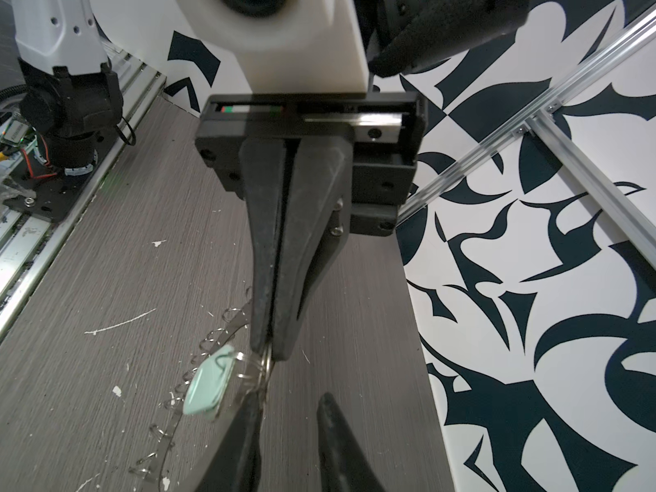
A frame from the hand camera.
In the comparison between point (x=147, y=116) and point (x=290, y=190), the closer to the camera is point (x=290, y=190).
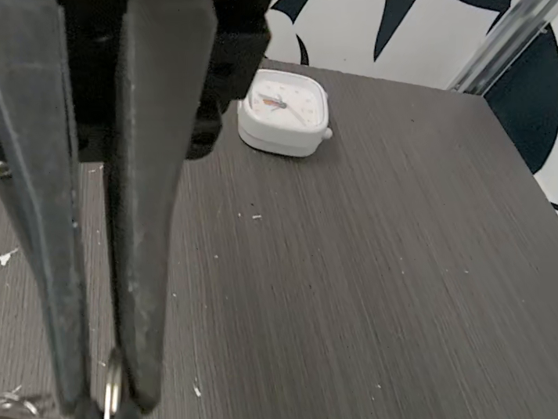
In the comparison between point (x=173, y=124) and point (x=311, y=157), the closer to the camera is point (x=173, y=124).
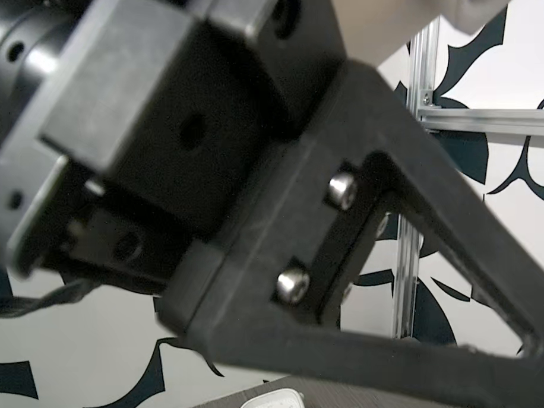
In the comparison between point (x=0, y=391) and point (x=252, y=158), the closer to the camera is point (x=252, y=158).
